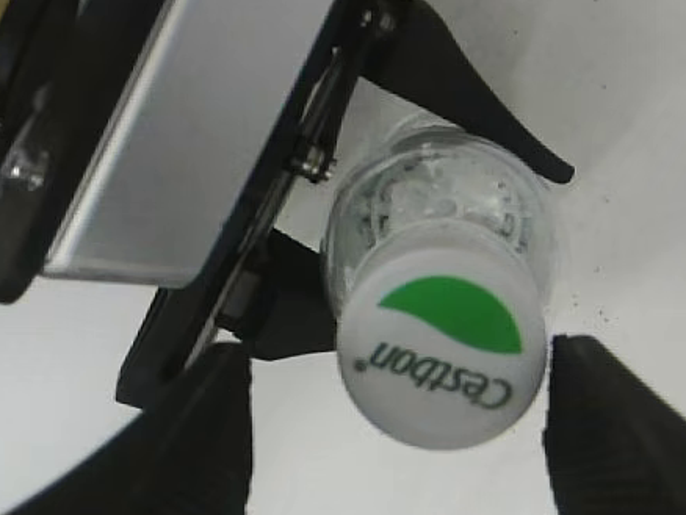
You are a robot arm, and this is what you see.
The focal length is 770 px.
i need the depth for the small round white plastic cap near (444, 352)
(in meters) Number only.
Answer: 0.112
Which of the spot at pixel (157, 3) and the spot at pixel (439, 91) is the camera farther from?
Answer: spot at pixel (439, 91)
the spot at pixel (262, 475) or the spot at pixel (411, 378) nearer to camera
Answer: spot at pixel (411, 378)
Which is nearer to the camera, would you say: the spot at pixel (71, 274) or the spot at pixel (528, 495)?
Answer: spot at pixel (71, 274)
How far apart are the spot at pixel (439, 91) and the small round white plastic cap near (444, 352) in real space, point to point (meters)? Number only.
Answer: 0.104
From the viewpoint of this shot, is the spot at pixel (44, 504) under 0.1 metres away? Return a boolean.
Answer: True
The spot at pixel (71, 274) to the spot at pixel (411, 378), how far (meters)? Number only.
Answer: 0.055
Straight-line distance, the spot at pixel (44, 504) to the spot at pixel (262, 475) (meters)? Number only.
Answer: 0.243
